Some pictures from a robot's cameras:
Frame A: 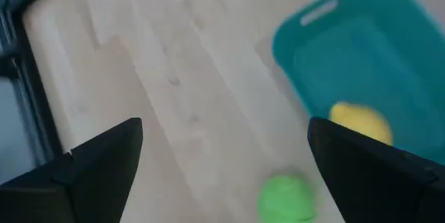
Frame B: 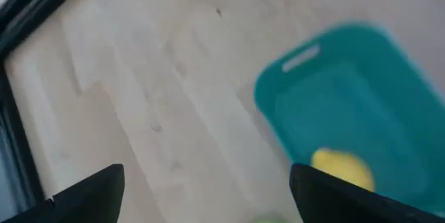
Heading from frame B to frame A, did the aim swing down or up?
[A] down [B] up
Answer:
A
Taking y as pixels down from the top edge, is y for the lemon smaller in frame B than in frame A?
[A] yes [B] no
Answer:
B
